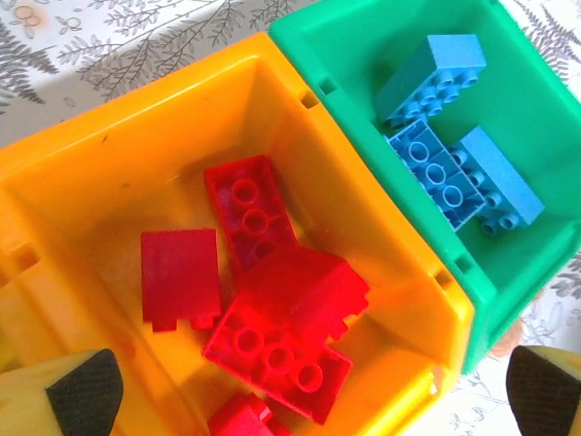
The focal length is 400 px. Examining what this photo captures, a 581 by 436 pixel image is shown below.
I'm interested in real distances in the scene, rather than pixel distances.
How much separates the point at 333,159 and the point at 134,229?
11.0 cm

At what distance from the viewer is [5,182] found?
0.414 feet

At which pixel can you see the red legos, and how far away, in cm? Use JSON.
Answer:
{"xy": [281, 313], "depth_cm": 17.8}

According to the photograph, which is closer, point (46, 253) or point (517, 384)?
point (517, 384)

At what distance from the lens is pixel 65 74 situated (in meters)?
0.219

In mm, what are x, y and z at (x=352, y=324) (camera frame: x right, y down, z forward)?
(34, 58, 217)

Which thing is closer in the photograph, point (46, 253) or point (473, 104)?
point (46, 253)

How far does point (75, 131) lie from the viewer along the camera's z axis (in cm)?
13.5

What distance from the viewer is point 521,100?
20.8 centimetres

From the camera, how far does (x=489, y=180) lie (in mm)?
227

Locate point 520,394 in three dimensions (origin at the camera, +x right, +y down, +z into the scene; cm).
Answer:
(5.1, 3.9, 8.6)

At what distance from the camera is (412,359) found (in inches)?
7.49

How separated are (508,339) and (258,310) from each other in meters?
0.162

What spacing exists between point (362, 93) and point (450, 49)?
0.068 metres

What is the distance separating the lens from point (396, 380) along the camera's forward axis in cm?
18.2

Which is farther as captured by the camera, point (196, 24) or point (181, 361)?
point (196, 24)

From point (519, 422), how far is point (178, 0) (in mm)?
268

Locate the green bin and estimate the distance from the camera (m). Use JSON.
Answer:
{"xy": [548, 138], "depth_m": 0.208}

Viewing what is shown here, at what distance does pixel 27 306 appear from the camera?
0.119 meters
